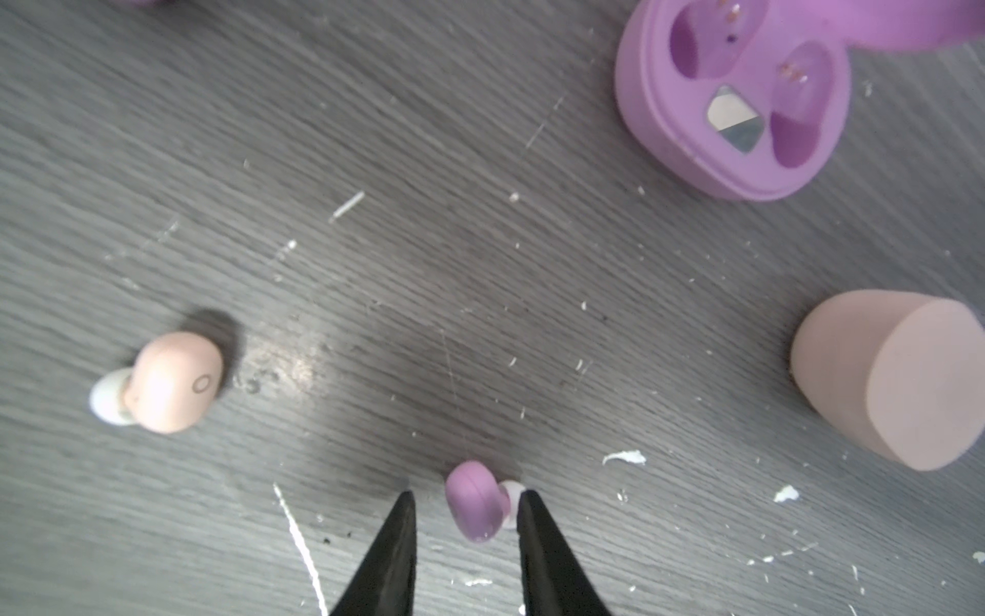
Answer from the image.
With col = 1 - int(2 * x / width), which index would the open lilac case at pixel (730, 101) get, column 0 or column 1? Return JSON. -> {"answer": "column 0"}
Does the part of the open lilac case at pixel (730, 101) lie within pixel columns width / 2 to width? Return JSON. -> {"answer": "yes"}
